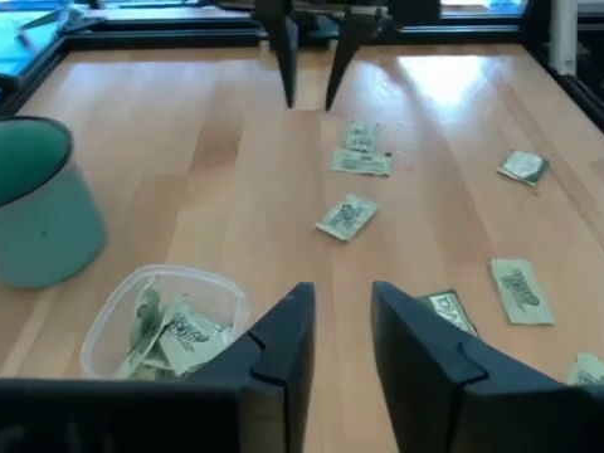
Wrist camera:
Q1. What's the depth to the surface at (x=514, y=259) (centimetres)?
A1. About 33.9 cm.

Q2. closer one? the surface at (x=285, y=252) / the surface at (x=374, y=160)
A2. The surface at (x=285, y=252).

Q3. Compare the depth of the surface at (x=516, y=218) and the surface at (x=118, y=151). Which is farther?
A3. The surface at (x=118, y=151).

